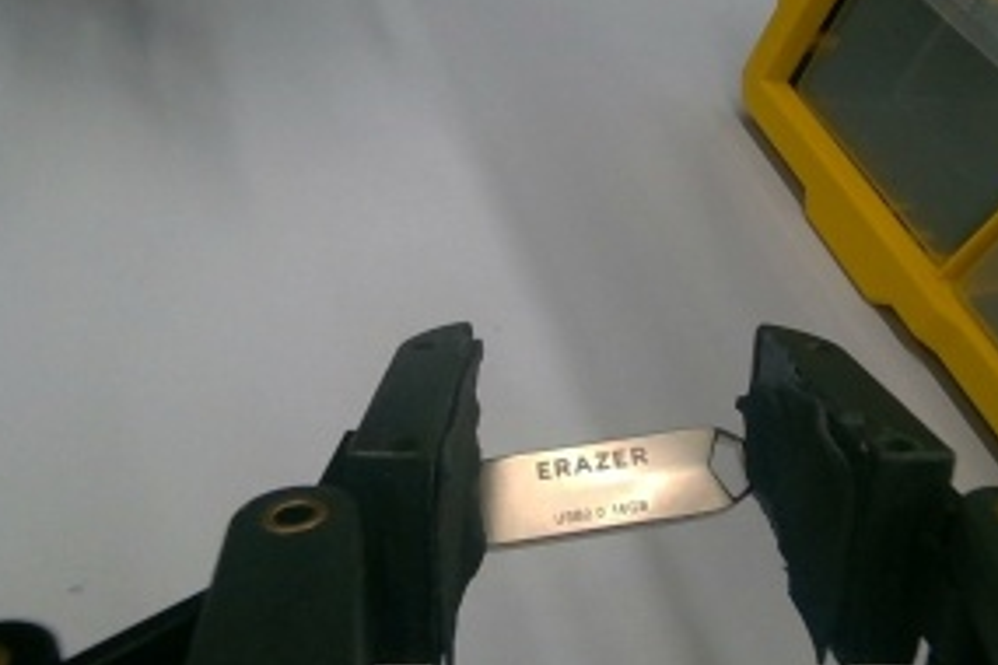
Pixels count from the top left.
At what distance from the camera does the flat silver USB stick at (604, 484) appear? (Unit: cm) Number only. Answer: 8.5
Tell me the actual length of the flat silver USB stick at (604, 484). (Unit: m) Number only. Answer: 0.028
